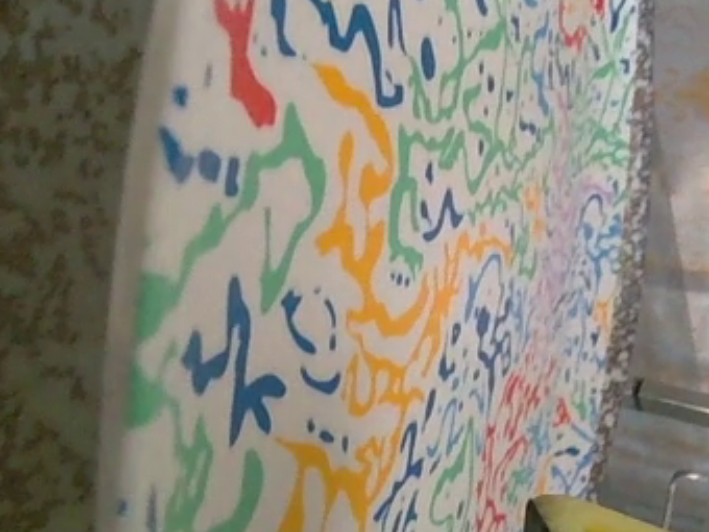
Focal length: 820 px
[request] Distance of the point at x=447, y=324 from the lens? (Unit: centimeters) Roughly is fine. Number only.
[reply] 13
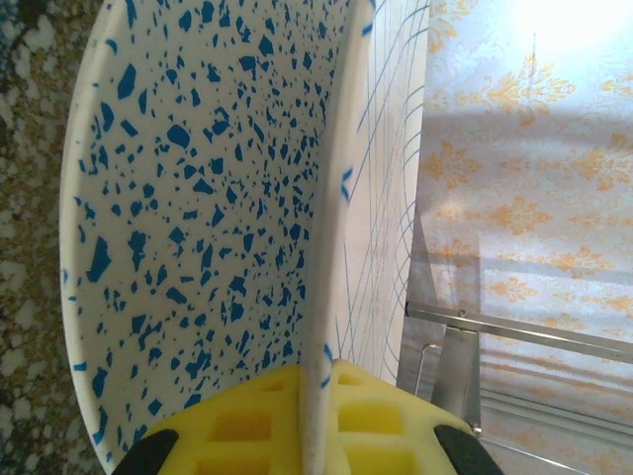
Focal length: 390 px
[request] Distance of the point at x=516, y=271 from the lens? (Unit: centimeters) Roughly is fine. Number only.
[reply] 45
